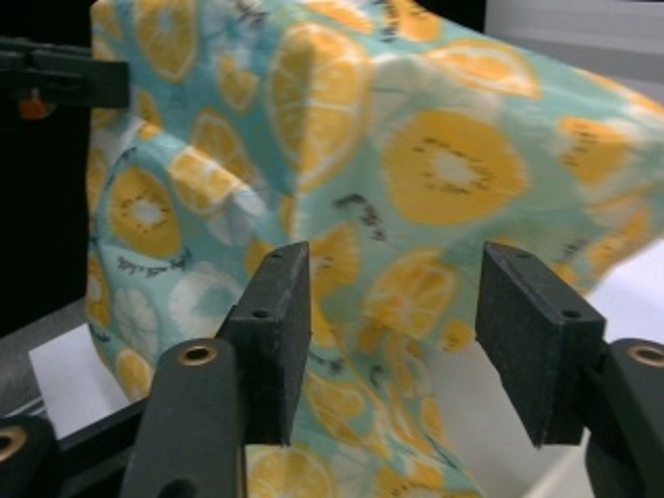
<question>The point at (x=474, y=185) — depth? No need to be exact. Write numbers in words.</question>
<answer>sixteen centimetres</answer>
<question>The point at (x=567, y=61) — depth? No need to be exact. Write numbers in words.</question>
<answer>one hundred thirty-six centimetres</answer>
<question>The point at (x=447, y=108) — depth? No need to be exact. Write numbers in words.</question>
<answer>fifteen centimetres</answer>
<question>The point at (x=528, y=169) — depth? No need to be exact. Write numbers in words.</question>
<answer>fifteen centimetres</answer>
